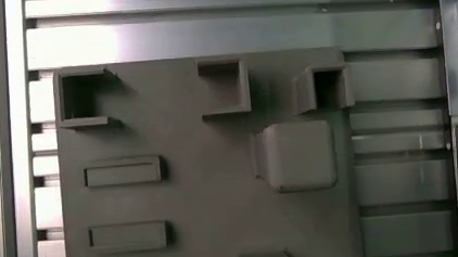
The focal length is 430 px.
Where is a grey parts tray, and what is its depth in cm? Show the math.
Location: (206, 168)
Endpoints: (64, 210), (351, 188)
Size in pixels = √((351 - 64)² + (210 - 188)²) = 288 px
Actual size ≈ 21.2 cm
Depth = focal length · actual size / size in pixels = 430 · 21.2 / 288 = 31.7 cm
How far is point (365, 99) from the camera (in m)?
0.329
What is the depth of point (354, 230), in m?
0.321
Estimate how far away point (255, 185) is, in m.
0.317
